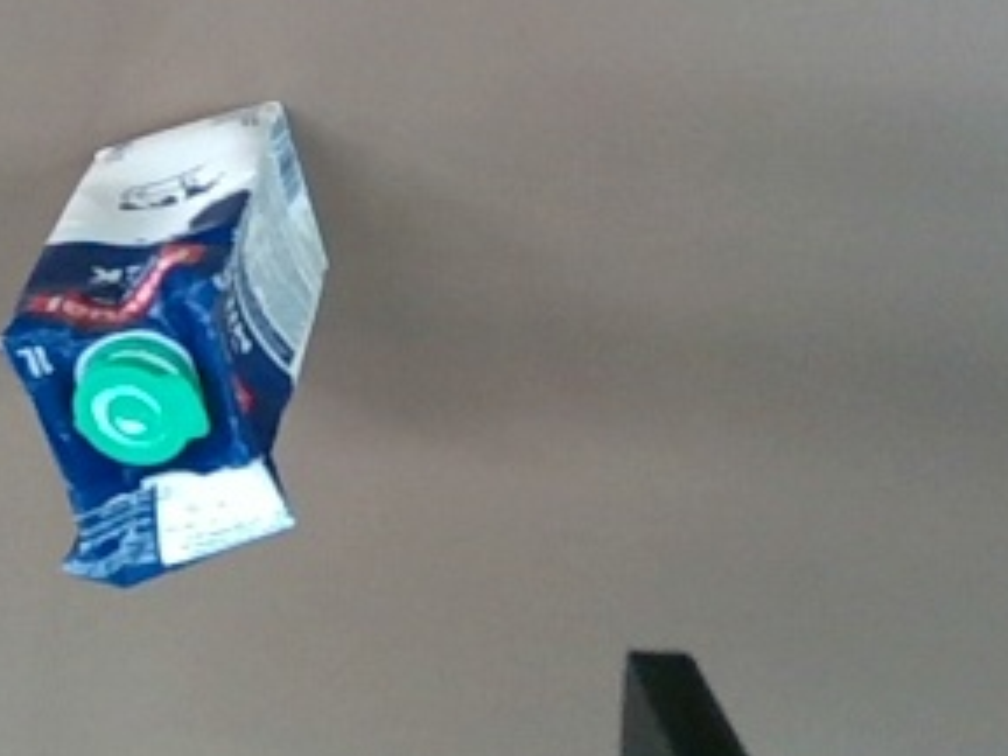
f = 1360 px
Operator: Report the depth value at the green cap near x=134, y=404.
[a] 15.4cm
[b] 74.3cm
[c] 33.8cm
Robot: c
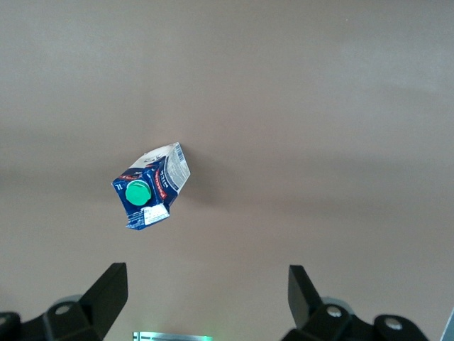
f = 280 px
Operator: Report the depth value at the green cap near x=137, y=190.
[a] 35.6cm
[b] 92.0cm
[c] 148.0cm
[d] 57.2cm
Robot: a
